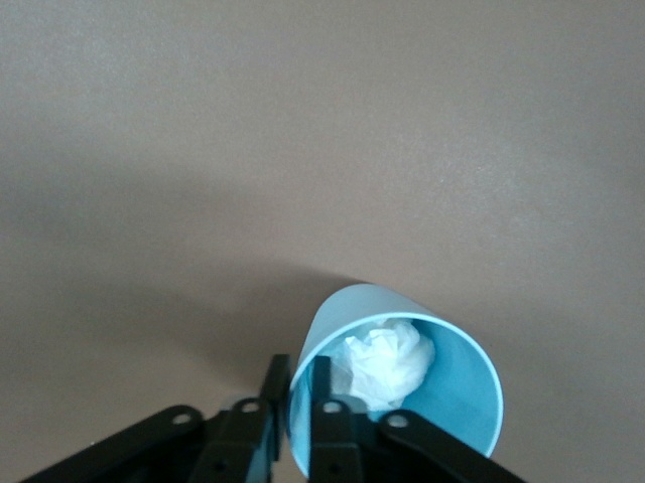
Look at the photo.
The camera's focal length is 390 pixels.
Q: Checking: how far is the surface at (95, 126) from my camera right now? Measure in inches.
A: 7.5 in
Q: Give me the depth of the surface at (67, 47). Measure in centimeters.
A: 18.5 cm
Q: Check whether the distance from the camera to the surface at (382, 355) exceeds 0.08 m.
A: yes
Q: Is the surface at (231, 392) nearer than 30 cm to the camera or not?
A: yes
